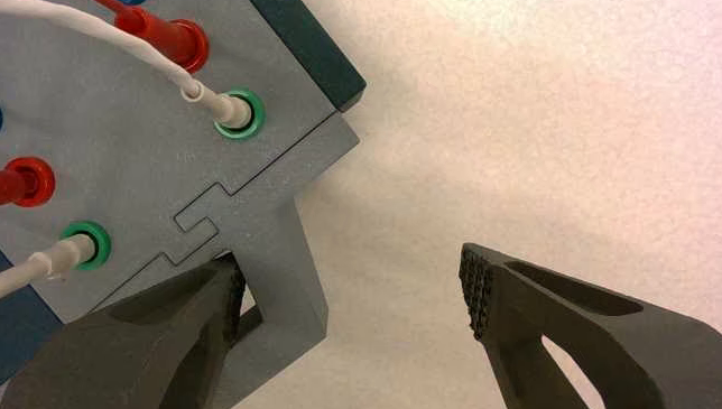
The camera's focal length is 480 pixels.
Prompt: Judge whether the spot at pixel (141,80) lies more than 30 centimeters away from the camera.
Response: no

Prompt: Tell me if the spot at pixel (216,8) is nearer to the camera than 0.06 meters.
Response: no

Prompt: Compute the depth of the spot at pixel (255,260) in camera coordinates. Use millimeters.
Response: 131 millimeters

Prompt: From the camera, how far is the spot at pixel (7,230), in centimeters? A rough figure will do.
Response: 13 centimeters

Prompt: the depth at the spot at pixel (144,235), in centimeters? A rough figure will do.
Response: 13 centimeters

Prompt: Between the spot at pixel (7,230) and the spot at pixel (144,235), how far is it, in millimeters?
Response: 40 millimeters

